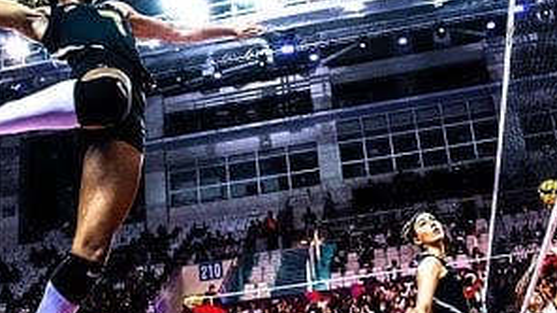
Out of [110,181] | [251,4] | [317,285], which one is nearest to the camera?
[110,181]

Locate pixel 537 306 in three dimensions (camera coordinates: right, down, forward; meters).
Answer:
(2.77, 1.59, 8.28)

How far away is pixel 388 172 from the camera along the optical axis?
29.9 m

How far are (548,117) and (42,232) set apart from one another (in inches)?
983

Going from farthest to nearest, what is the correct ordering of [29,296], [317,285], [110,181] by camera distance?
1. [29,296]
2. [317,285]
3. [110,181]

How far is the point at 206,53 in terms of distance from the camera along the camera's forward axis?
21.4 metres

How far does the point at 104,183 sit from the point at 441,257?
3551 millimetres

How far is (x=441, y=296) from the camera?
5.84 meters

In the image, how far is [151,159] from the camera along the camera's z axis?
104 feet

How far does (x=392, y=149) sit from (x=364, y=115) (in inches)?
69.9

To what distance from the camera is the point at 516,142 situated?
88.7 ft

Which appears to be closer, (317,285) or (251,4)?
(251,4)

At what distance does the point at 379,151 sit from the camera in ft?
99.2

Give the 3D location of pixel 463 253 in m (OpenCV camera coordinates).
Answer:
(5.65, 2.93, 23.34)

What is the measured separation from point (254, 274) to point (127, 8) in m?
22.5

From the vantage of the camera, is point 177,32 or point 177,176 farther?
point 177,176

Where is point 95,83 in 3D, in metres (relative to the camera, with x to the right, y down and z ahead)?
(-0.75, -0.30, 2.96)

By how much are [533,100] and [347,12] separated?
8.70 metres

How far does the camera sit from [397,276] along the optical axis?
72.5 ft

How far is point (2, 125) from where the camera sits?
308cm

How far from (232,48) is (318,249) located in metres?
7.68

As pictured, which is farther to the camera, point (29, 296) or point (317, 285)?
point (29, 296)

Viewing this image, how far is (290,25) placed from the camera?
60.6 ft
